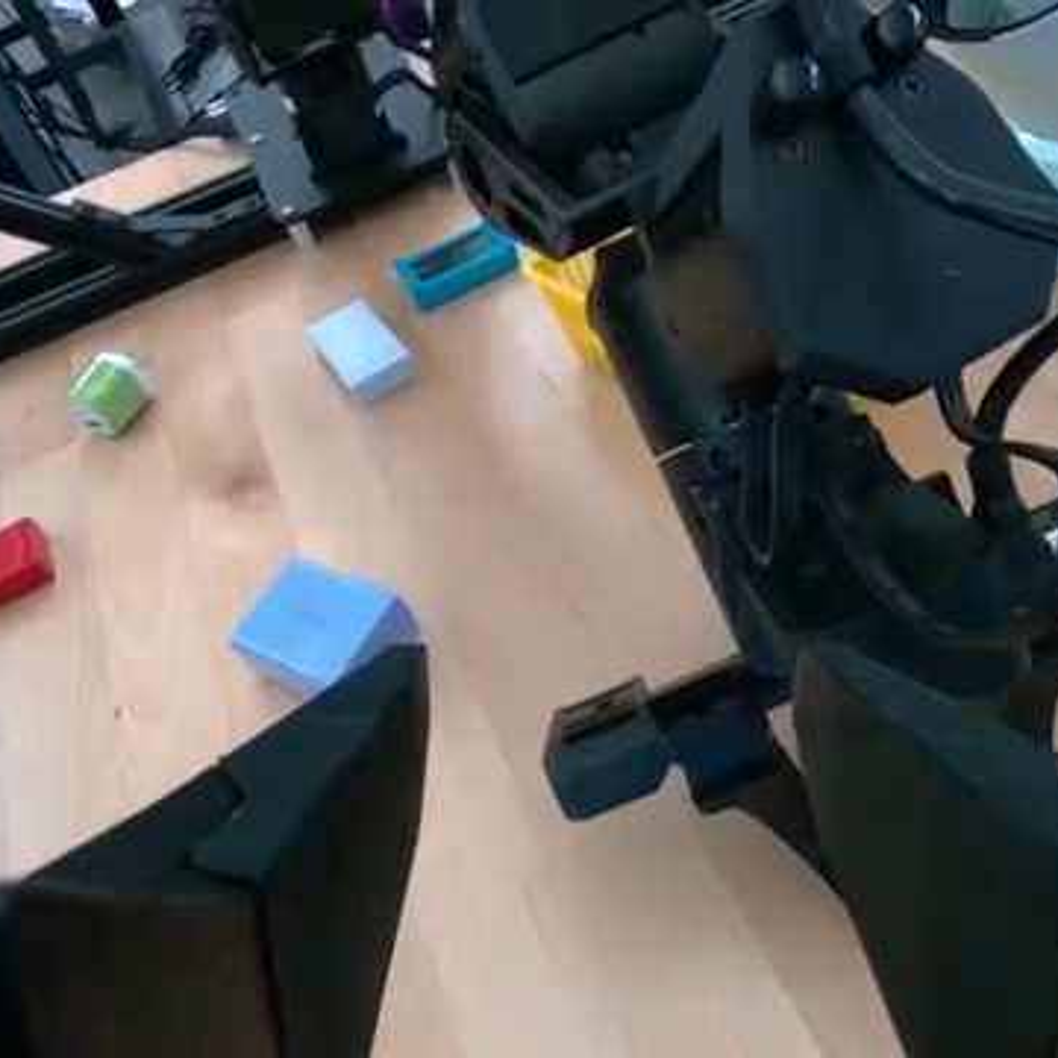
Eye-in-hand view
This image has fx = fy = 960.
<question>Taking the pale blue block located at (365, 354) as the fixed target, in which direction, right or left, must the green block located at (110, 395) travel within the frame?</question>
<answer>right</answer>
<question>Suppose the fingers open to 0.95 inches. Is the green block located at (110, 395) narrow enough to slip between them?</question>
<answer>no</answer>
<question>In the picture, would the green block located at (110, 395) be moved right or left to get to the blue plug block located at (324, 618)?</question>
<answer>right</answer>
<question>To land on the blue plug block located at (324, 618), should the green block located at (110, 395) move up or down on screen?</question>
<answer>down</answer>
<question>which way does the blue plug block located at (324, 618) move in the image to get to the pale blue block located at (365, 354), up or down?</question>
<answer>up</answer>
